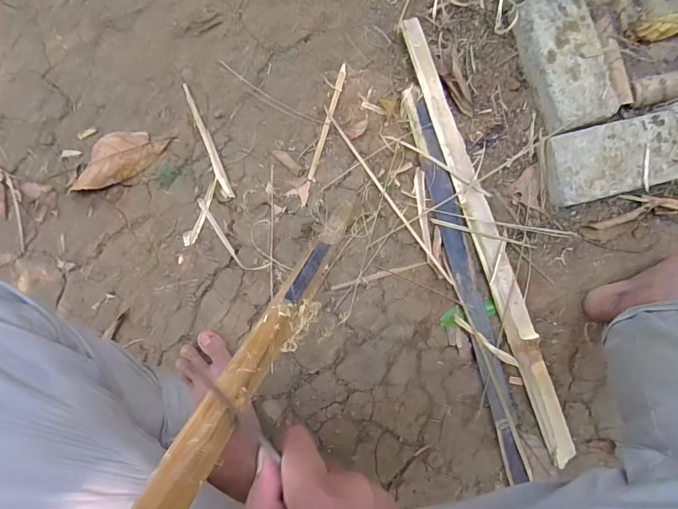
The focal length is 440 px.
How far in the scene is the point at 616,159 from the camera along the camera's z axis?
663mm

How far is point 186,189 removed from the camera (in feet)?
2.318

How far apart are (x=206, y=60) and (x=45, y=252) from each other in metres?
0.396

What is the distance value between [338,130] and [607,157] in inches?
16.48

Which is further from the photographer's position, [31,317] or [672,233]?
[672,233]

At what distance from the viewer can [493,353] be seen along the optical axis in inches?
26.10

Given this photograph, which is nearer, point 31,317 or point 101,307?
point 31,317

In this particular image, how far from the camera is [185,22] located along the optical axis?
736 mm

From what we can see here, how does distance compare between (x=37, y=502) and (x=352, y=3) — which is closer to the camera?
(x=37, y=502)

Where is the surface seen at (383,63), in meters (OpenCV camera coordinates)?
(0.074, -0.319, 0.734)

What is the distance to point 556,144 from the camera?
2.153ft

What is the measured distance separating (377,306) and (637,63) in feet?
1.926

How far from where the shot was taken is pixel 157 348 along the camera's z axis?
0.685 meters

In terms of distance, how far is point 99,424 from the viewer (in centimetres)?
37.9

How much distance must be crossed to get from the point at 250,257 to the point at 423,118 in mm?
351

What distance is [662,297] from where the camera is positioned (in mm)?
589

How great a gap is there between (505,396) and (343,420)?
0.252 metres

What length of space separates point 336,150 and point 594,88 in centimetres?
40.7

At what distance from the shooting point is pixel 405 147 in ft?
2.308

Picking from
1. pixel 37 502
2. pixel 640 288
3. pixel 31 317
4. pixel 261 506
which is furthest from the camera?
pixel 640 288

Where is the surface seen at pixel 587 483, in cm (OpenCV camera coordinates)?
(20.2, 18.6, 34.9)

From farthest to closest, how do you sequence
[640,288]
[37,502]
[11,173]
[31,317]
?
[11,173] → [640,288] → [31,317] → [37,502]

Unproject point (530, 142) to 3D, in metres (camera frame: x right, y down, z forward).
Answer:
(0.305, -0.178, 0.691)
